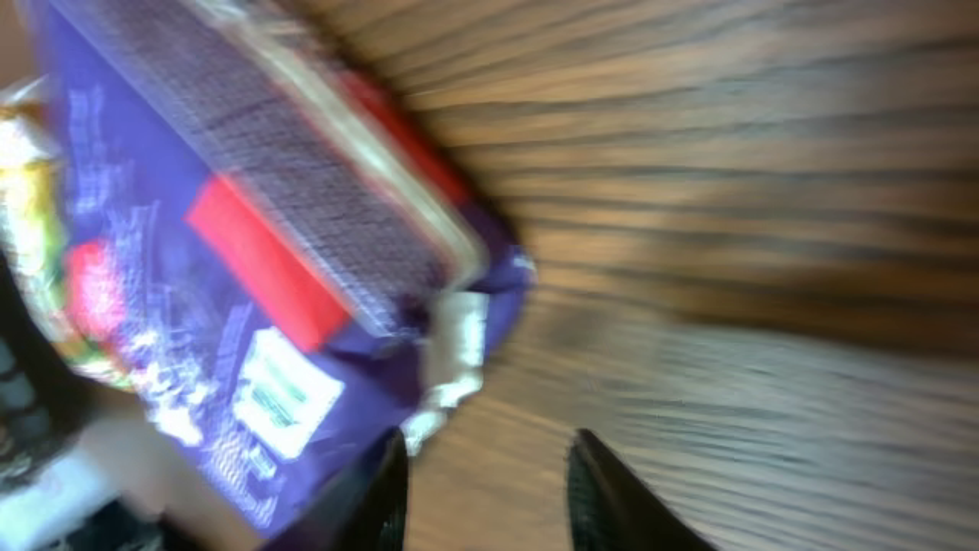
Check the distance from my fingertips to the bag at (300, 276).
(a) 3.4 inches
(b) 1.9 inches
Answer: (b) 1.9 inches
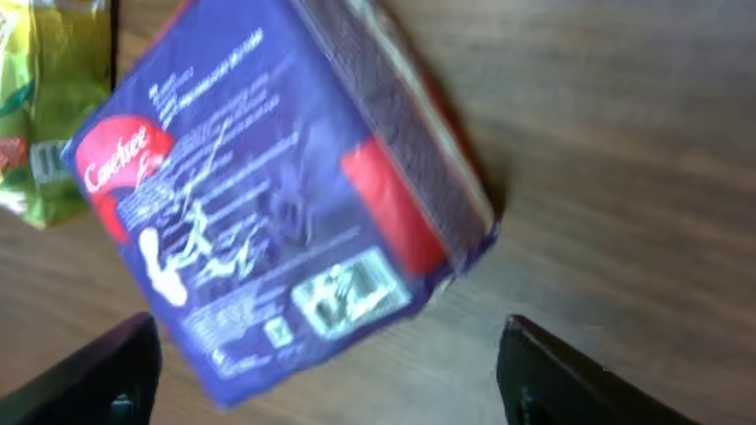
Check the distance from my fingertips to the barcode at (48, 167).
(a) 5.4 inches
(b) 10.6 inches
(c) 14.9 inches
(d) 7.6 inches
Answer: (d) 7.6 inches
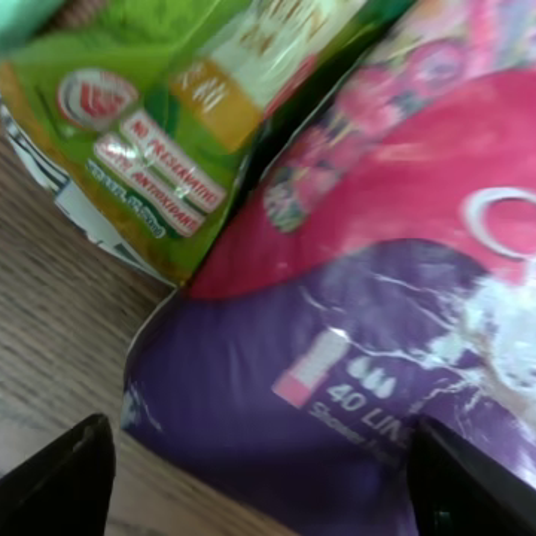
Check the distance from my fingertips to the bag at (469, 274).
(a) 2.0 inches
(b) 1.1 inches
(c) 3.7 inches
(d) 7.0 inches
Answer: (a) 2.0 inches
